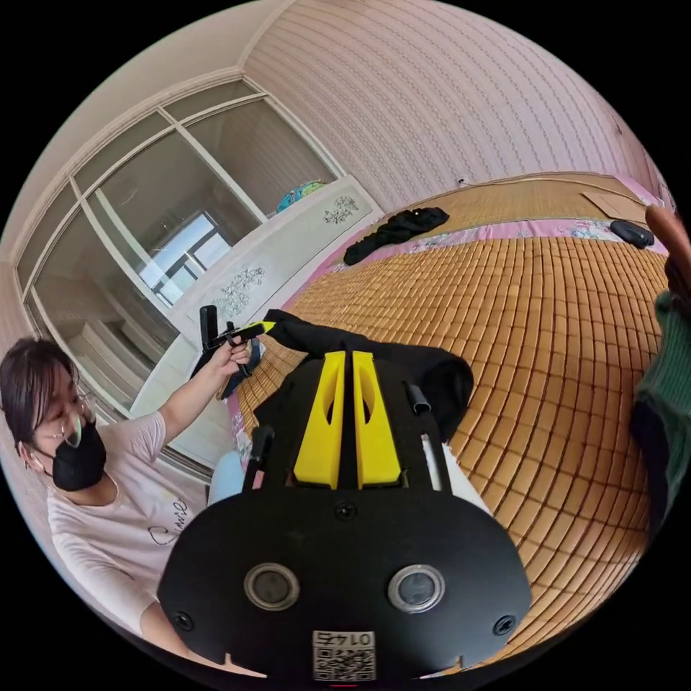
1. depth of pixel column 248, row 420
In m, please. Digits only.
0.573
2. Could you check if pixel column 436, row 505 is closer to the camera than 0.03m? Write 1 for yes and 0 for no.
0
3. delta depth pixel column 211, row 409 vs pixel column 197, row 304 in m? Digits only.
0.277
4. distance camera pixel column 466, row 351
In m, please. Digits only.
0.307
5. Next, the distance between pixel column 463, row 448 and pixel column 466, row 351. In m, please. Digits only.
0.161
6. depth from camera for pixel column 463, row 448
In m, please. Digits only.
0.219
